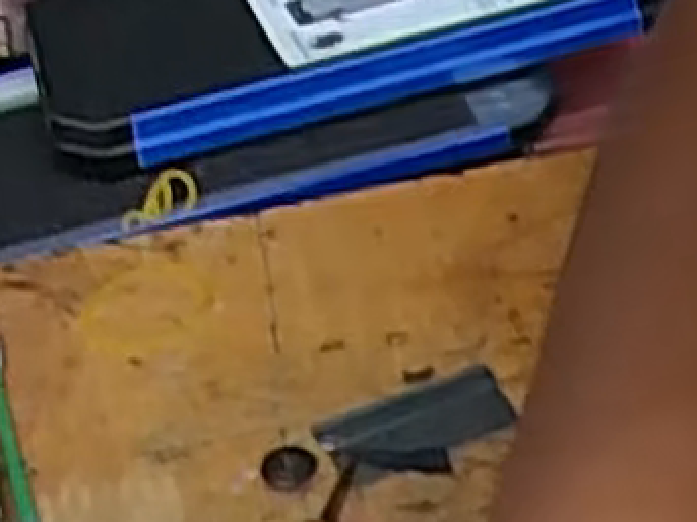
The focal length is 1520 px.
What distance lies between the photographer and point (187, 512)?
292mm

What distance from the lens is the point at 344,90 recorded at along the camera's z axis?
38.4 cm

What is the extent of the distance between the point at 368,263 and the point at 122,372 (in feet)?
0.198

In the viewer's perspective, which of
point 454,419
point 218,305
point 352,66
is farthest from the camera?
point 352,66

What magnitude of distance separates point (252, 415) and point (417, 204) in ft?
0.246

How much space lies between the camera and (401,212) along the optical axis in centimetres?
35.6

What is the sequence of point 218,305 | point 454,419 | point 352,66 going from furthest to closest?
point 352,66
point 218,305
point 454,419

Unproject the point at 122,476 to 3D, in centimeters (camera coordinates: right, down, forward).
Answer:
(-4.4, 4.2, 30.0)

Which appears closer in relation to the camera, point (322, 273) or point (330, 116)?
point (322, 273)

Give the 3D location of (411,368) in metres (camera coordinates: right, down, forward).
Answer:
(0.013, 0.022, 0.313)

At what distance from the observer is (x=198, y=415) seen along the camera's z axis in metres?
0.309

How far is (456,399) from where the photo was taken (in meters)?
0.306

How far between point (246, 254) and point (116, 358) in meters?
0.040

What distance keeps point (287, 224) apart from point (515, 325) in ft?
0.202

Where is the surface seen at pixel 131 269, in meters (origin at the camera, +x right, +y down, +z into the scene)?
(-0.049, 0.002, 0.345)

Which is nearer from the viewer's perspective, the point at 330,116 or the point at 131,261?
the point at 131,261

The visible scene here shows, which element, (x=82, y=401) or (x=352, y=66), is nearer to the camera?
(x=82, y=401)

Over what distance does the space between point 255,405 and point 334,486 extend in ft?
0.090

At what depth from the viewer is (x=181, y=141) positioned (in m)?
0.378

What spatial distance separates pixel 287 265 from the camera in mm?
341

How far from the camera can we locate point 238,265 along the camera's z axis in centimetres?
34.3

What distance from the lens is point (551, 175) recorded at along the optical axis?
14.14 inches

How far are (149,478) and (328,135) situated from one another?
0.382ft
